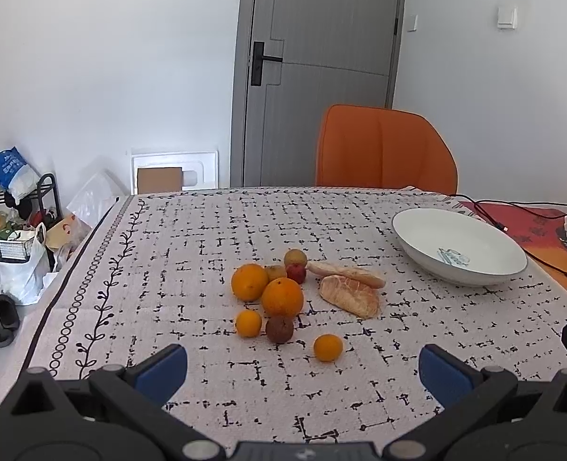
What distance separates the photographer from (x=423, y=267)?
422 millimetres

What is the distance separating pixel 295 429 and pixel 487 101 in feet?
4.535

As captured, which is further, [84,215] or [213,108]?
[213,108]

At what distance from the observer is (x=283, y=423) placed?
0.227m

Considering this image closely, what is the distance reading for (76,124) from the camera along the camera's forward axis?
1.587m

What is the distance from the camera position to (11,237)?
133.0cm

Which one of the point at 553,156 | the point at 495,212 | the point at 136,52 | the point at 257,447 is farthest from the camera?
the point at 136,52

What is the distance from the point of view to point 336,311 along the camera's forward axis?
0.353 m

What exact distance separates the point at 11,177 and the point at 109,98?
25.89 inches

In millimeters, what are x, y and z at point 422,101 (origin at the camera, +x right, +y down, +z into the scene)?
(683, -664, 1597)

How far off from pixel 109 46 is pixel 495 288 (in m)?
1.890

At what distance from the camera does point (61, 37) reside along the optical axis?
136.7 centimetres

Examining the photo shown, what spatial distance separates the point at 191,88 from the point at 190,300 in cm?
158.0

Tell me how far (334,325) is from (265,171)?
1634 mm

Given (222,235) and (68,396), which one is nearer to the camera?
(68,396)

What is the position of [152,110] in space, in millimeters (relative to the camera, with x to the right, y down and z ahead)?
(-675, -629, 1661)

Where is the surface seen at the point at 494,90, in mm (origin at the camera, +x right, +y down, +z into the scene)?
(794, -562, 1100)

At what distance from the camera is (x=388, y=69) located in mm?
1804

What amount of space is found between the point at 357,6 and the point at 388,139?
1.127 metres

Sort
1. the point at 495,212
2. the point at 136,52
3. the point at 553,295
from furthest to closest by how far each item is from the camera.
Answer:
the point at 136,52 → the point at 495,212 → the point at 553,295

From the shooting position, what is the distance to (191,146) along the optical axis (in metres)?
1.786

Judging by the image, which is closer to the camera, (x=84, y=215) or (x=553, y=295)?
(x=553, y=295)

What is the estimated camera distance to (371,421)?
0.228 metres
